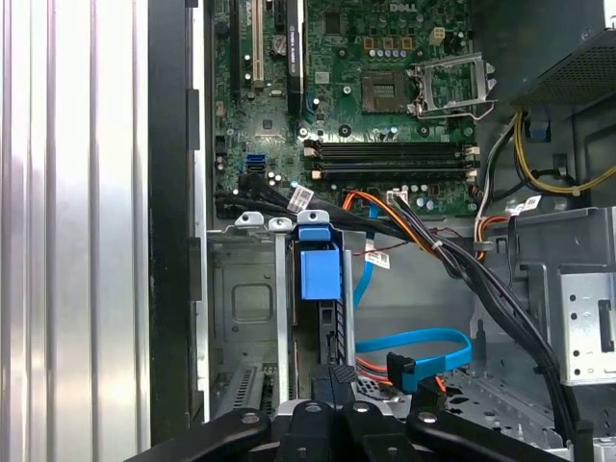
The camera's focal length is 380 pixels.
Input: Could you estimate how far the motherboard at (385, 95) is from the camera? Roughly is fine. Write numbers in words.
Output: three hundred fifty-seven millimetres
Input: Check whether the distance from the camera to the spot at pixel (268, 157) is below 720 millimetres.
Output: yes
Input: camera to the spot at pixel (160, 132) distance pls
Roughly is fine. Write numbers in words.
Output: one hundred eighty-seven millimetres
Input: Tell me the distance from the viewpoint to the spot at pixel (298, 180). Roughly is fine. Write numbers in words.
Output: three hundred forty-seven millimetres
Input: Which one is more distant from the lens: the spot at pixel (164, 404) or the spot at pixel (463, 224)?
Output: the spot at pixel (463, 224)
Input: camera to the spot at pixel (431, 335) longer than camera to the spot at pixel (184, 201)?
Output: yes
